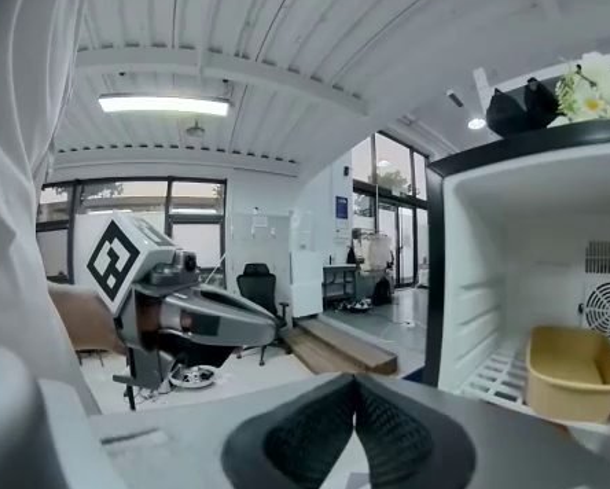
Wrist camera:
Between the shelf at pixel (499, 382) and point (241, 257), which is at greater depth?
point (241, 257)
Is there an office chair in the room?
Yes, a black one.
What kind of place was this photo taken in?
It was taken indoors, in a bright workspace with white walls, a white ribbed ceiling and large windows.
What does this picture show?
A wide-angle view from a gripper shows another hand-held gripper with a black-and-white marker cube on the left, an open white-lined cabinet on the right, and a bright room behind them.
Between the shelf at pixel (499, 382) and point (241, 257), what's the distance in m? Just the number.
3.1
